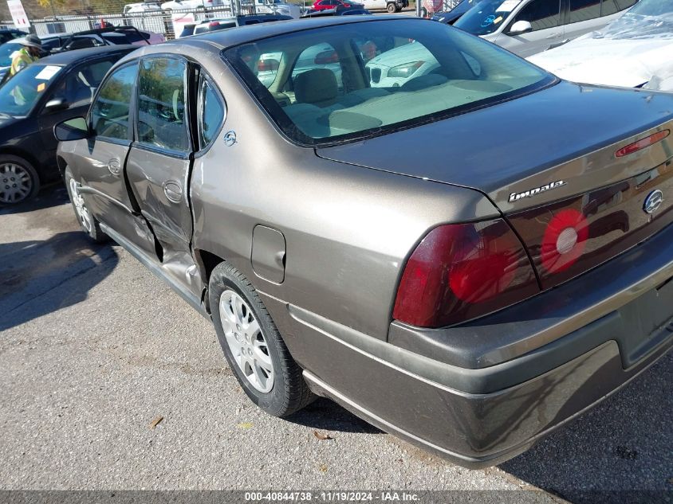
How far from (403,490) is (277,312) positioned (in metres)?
0.85

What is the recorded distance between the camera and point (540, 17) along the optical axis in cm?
853

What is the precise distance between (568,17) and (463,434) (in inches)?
333

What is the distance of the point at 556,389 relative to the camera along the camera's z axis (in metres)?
1.80

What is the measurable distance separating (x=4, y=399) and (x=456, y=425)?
8.50 feet

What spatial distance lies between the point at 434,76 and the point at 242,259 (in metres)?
1.32

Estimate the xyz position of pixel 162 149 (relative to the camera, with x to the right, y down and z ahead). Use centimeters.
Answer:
(-90, -53, 306)

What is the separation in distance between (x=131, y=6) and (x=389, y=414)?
124 feet

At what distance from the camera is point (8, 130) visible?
22.5 ft

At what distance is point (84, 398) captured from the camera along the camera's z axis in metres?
3.11

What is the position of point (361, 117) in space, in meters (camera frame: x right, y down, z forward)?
(0.10, -0.56, 2.46)

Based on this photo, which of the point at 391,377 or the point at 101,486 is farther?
the point at 101,486

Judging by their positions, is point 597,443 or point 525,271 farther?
point 597,443

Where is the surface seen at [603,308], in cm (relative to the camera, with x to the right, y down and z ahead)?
(84, 18, 186)

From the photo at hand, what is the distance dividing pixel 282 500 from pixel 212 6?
30.3 meters

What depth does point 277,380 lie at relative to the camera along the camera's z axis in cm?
253

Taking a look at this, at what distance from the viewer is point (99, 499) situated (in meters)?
2.43

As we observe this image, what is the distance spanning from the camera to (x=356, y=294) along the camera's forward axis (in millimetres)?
1895

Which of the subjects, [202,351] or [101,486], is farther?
[202,351]

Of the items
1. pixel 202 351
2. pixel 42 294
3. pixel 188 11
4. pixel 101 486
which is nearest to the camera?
pixel 101 486

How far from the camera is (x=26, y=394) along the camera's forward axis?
3214mm

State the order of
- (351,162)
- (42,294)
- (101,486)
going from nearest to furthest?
1. (351,162)
2. (101,486)
3. (42,294)

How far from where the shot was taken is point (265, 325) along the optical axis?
243cm
